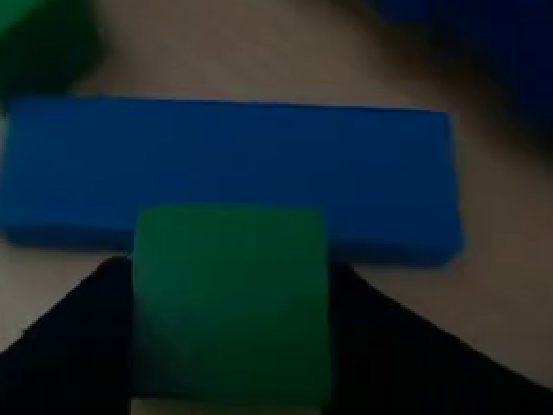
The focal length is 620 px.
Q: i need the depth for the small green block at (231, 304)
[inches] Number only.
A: 4
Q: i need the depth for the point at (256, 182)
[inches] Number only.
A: 5
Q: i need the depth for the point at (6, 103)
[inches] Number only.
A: 5
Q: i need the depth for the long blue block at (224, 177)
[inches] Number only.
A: 5
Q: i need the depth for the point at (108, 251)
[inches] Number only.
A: 5
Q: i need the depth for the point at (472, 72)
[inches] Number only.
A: 6
